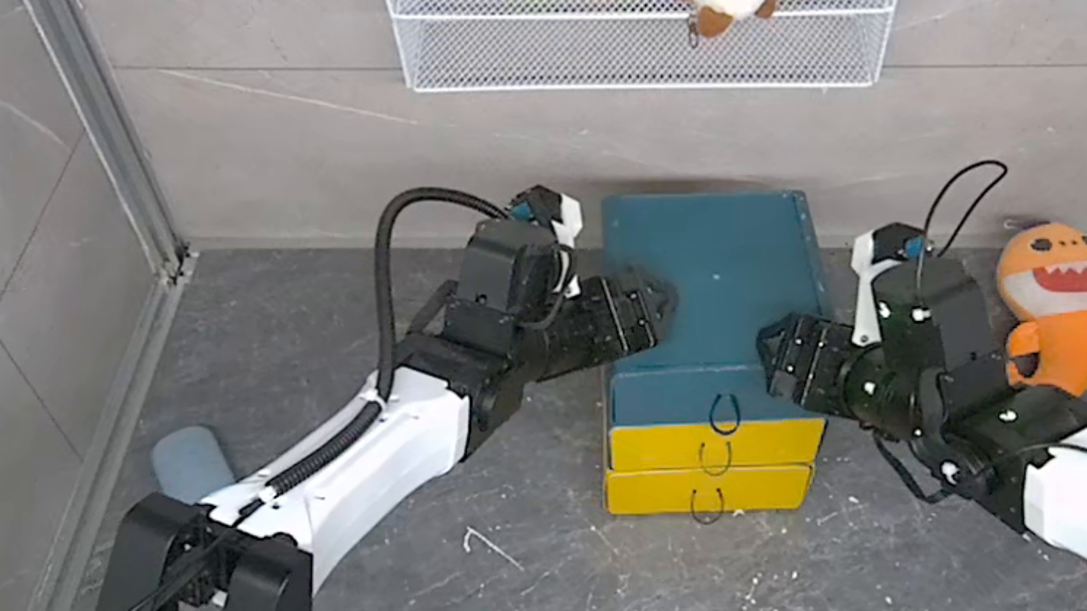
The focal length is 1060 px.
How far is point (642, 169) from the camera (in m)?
1.174
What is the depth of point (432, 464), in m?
0.632
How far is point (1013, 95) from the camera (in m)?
1.114
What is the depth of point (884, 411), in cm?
71.0
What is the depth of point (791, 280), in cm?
90.5
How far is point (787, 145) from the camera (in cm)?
117.0
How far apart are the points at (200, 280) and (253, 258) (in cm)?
6.2
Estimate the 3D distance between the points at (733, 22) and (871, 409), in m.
0.351
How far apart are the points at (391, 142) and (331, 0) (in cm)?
18.3
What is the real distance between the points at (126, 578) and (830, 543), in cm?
65.9
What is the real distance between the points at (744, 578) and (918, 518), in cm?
18.1
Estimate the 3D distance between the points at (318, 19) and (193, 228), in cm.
35.0
